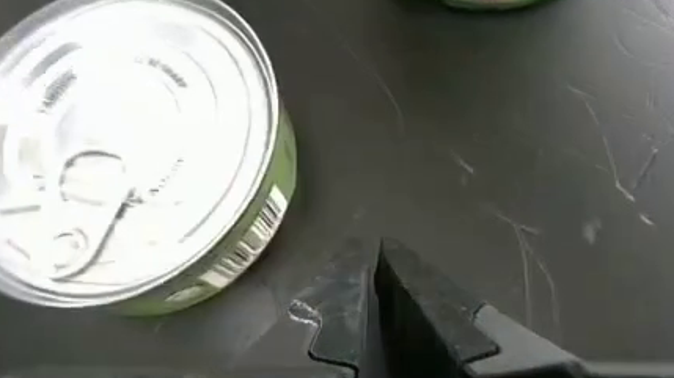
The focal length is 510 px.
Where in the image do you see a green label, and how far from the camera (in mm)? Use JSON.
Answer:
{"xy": [266, 218], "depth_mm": 127}

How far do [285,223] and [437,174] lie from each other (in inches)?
1.78

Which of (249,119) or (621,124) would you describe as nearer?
(249,119)

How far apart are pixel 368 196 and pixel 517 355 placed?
0.087 metres

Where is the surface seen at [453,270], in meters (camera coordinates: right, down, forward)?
(0.031, 0.021, 0.135)

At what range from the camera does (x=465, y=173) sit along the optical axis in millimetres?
144

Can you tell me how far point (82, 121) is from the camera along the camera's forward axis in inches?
5.06

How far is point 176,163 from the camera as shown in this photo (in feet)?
0.395

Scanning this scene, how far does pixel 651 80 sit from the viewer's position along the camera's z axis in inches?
5.75

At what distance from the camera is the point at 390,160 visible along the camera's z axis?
14.8 centimetres

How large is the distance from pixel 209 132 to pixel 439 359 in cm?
7.9

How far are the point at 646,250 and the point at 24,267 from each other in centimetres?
15.2

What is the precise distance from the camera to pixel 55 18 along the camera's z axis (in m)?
0.135

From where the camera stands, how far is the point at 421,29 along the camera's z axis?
0.162m

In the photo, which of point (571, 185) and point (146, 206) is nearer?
point (146, 206)

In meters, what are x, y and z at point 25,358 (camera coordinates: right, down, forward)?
(-0.087, 0.048, 0.143)

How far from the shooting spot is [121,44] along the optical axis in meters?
0.134
